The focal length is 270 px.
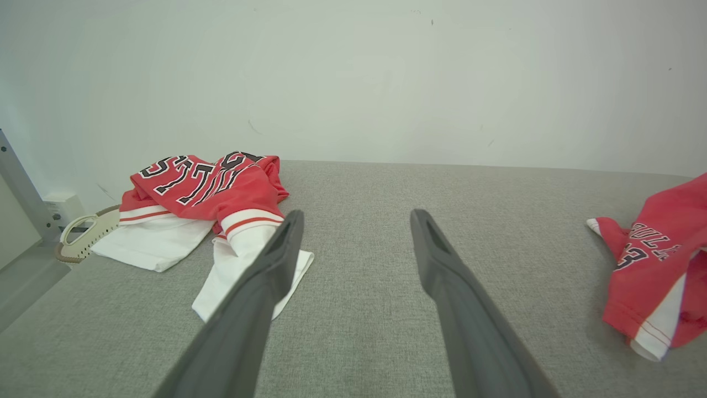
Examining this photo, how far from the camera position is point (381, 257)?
0.241 m

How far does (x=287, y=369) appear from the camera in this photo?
0.167 m

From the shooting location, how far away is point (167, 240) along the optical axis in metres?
0.261

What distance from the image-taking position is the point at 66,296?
0.215 metres

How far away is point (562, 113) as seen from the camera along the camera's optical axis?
1.872 ft

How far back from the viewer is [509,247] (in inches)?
9.97

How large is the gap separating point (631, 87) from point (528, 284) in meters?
0.652

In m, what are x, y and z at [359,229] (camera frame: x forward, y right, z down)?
(0.275, 0.007, 0.020)

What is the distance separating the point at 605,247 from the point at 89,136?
981 millimetres

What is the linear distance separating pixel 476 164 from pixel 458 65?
22.2cm

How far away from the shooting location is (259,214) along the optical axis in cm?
22.8

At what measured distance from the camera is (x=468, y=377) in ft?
0.198

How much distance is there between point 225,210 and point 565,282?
293 mm

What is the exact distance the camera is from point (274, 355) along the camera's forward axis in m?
0.173

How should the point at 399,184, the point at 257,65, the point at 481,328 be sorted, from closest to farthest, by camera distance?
the point at 481,328 < the point at 399,184 < the point at 257,65

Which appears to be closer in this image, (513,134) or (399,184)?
(399,184)

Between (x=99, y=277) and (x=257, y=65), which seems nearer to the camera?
(x=99, y=277)

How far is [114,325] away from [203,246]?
0.091 m

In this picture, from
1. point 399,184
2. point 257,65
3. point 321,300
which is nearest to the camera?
point 321,300

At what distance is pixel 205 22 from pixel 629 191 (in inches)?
30.88

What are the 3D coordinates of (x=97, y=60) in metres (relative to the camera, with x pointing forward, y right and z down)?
(0.539, -0.550, -0.321)

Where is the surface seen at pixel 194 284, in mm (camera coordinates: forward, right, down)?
(222, -134, 64)

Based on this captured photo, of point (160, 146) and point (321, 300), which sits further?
point (160, 146)
